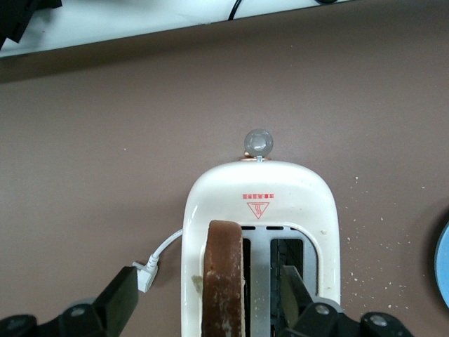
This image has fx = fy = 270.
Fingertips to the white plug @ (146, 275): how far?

around 0.229 meters

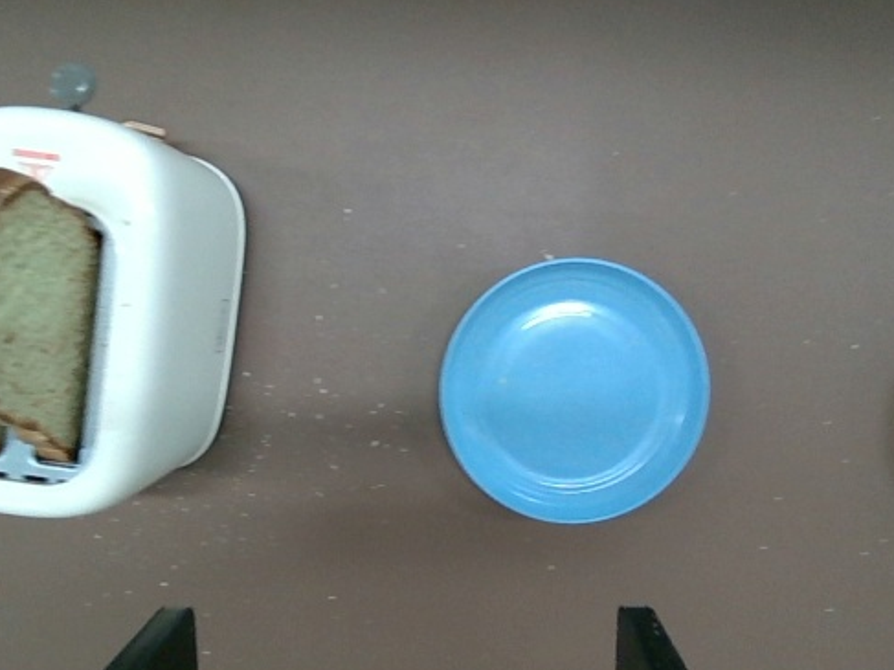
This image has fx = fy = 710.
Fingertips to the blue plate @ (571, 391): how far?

around 0.393 meters

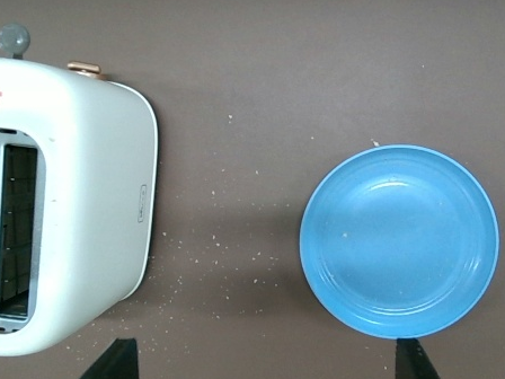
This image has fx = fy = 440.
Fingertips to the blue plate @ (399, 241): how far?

around 0.314 meters

